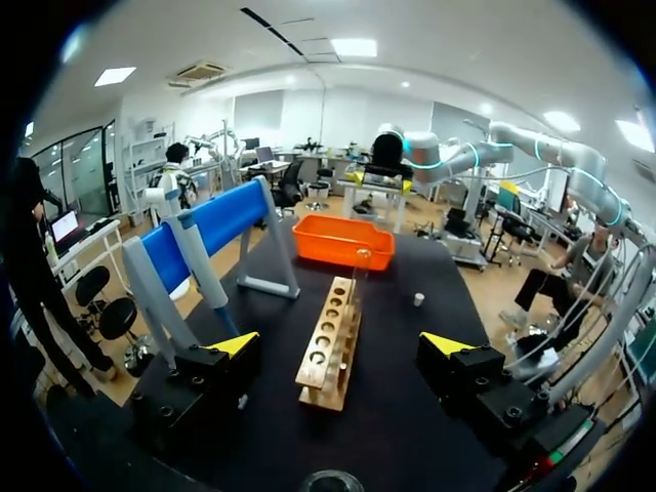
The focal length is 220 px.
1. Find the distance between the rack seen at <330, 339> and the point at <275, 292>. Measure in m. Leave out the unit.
0.240
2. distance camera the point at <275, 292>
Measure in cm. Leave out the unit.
49.9
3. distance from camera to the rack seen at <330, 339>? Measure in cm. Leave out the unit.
30.7
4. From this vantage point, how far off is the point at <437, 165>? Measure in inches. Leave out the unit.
23.0
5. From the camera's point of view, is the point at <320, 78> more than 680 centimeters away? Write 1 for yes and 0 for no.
0
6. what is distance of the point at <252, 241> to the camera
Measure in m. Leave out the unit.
2.280
